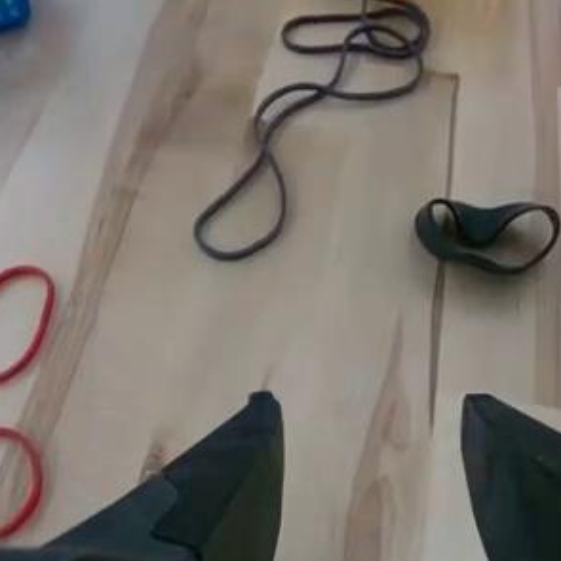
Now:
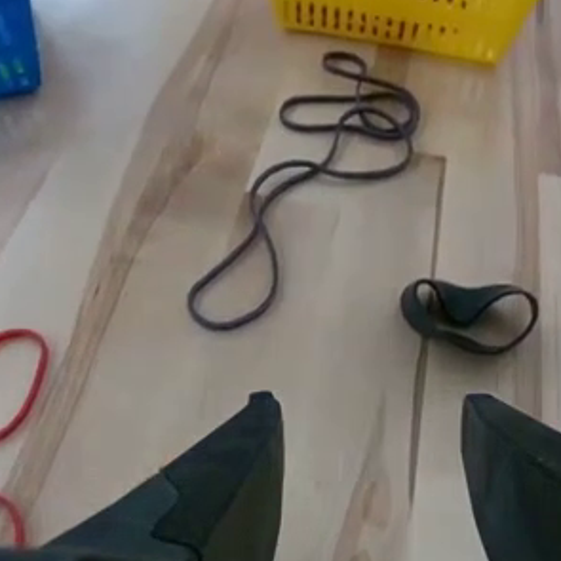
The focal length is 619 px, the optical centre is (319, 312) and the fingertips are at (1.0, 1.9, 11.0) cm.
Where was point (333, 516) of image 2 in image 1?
[353, 439]
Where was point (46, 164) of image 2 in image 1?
[41, 99]
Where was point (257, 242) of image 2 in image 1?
[264, 169]
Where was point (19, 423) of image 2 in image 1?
[30, 359]
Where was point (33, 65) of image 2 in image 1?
out of view
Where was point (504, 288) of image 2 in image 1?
[523, 206]
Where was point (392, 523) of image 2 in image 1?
[412, 447]
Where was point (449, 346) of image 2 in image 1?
[467, 267]
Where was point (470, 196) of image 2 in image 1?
[485, 113]
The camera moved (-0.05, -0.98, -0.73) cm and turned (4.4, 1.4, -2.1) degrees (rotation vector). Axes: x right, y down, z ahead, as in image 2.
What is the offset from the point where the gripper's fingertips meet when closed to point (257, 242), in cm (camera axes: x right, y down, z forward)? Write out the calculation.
Same point in image 1: (264, 169)
Lens distortion: small
With the camera's turn undone = (264, 169) rotated by (-4.4, -1.4, 2.1) degrees = (254, 216)
Shift in y = 216 - 242 = -26 px
Pixels from centre = 216 - 312 = -96 px
Depth = (focal length * move down - pixels from centre * move ahead) / shift = (619 * (-0.98) - (-96) * (-0.73)) / (-26) = (-606.62 - 70.08) / (-26) = -676.7 / (-26) = 26.0 cm
Right of the camera = (x - centre x) * depth / focal length = (257 - 319) * 26.0 / 619 = -2.6 cm
Down from the camera = (y - centre y) * depth / focal length = (242 - 312) * 26.0 / 619 = -2.9 cm
From the fingertips = (right, down, depth) - fingertips = (-2.6, -2.9, 26.0) - (1.0, 1.9, 11.0) = (-3.6, -4.8, 15.0) cm
Would the fingertips close on that exact spot? no
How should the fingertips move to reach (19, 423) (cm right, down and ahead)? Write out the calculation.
Same point in image 1: (30, 359)
Lens distortion: small
With the camera's turn undone = (30, 359) rotated by (-4.4, -1.4, 2.1) degrees = (6, 397)
Shift in y = 397 - 423 = -26 px
Pixels from centre = 397 - 312 = 85 px
Depth = (focal length * move down - pixels from centre * move ahead) / shift = (619 * (-0.98) - 85 * (-0.73)) / (-26) = (-606.62 - (-62.05)) / (-26) = -544.57 / (-26) = 20.9 cm
Right of the camera = (x - centre x) * depth / focal length = (19 - 319) * 20.9 / 619 = -10.1 cm
Down from the camera = (y - centre y) * depth / focal length = (423 - 312) * 20.9 / 619 = 3.7 cm
From the fingertips = (right, down, depth) - fingertips = (-10.1, 3.7, 20.9) - (1.0, 1.9, 11.0) = (-11.1, 1.8, 9.9) cm
Would the fingertips close on that exact spot? no
